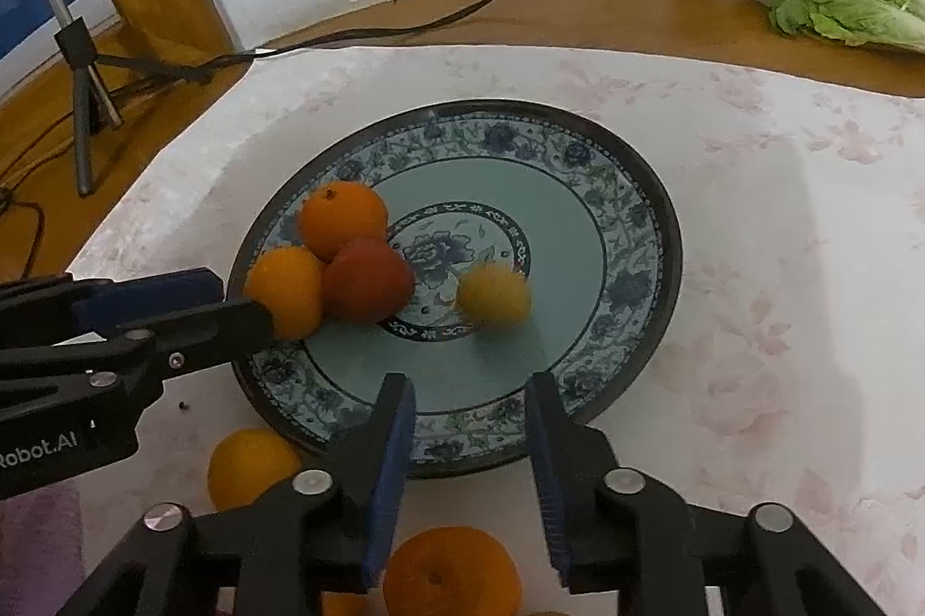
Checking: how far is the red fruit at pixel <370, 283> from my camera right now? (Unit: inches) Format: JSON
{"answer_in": 6.6}
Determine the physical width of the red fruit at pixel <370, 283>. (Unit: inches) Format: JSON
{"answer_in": 1.1}
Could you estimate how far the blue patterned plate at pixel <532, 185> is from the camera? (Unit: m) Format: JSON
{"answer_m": 0.211}
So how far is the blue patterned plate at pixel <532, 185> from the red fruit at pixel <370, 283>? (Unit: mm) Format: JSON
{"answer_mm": 85}
